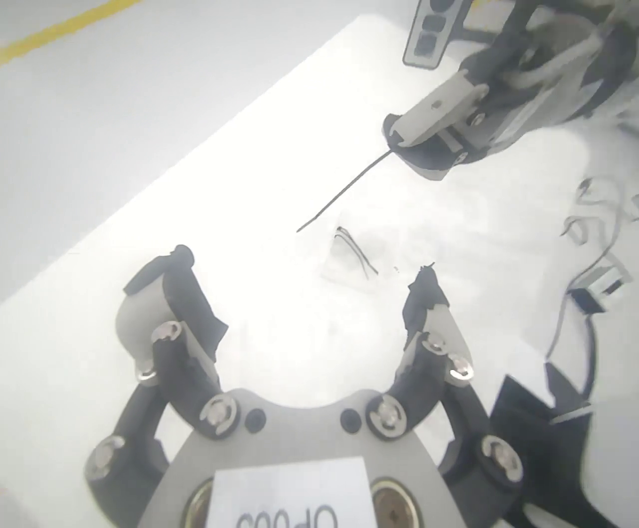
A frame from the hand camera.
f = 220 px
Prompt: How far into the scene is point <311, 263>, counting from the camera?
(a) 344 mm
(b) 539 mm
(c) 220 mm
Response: (a)

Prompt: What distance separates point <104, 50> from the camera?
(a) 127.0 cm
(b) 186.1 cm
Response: (a)

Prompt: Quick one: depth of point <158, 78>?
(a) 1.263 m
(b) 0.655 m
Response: (a)

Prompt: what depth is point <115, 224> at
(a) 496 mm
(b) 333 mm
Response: (b)

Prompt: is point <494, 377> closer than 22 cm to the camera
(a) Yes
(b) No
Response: (b)

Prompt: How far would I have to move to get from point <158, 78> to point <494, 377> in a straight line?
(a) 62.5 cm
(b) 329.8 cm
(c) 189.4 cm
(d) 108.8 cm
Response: (c)

